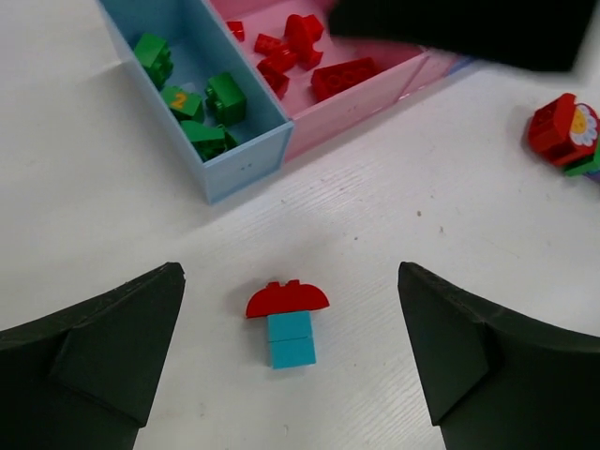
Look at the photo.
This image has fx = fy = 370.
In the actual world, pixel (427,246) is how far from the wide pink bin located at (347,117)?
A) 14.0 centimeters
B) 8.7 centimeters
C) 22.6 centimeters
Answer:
A) 14.0 centimeters
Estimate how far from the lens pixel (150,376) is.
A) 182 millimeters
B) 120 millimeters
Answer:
B) 120 millimeters
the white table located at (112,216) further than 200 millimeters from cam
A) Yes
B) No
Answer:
A) Yes
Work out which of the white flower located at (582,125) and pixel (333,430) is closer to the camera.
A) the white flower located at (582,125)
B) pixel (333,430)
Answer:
B) pixel (333,430)
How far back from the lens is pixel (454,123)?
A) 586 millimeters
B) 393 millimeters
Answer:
B) 393 millimeters
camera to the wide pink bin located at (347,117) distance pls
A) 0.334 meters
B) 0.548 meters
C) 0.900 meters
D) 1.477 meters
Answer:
A) 0.334 meters
